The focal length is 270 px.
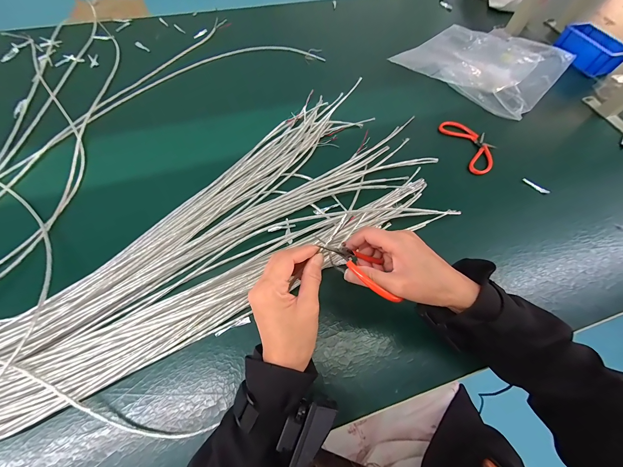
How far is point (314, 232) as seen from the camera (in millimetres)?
414

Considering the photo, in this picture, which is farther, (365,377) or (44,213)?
(44,213)

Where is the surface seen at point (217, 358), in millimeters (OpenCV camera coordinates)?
(-117, 156, 335)

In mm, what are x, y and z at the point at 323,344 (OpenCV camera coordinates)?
(16, 143, 347)

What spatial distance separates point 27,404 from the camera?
0.295m

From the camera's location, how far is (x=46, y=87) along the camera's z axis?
1.766 feet

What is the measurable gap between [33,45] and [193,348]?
2.587 feet

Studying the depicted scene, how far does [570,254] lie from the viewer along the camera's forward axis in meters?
0.421

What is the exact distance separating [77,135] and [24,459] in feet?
1.566

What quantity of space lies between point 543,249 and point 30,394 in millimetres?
708

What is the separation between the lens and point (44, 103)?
1.736ft

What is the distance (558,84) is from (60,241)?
1.029 metres

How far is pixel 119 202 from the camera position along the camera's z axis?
1.476 ft

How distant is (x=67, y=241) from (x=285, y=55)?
1.952 feet

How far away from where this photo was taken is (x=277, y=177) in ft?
1.536

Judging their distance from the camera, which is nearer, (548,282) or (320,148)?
(548,282)

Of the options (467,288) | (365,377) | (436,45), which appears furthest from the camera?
(436,45)

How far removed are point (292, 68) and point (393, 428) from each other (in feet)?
2.567

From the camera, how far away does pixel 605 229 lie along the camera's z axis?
0.447 metres

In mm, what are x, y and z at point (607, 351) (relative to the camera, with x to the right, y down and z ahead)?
(1253, 498, 1138)

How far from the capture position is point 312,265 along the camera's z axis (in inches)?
11.02

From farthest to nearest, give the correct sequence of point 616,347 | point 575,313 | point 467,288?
point 616,347
point 575,313
point 467,288

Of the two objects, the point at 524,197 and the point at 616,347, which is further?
the point at 616,347
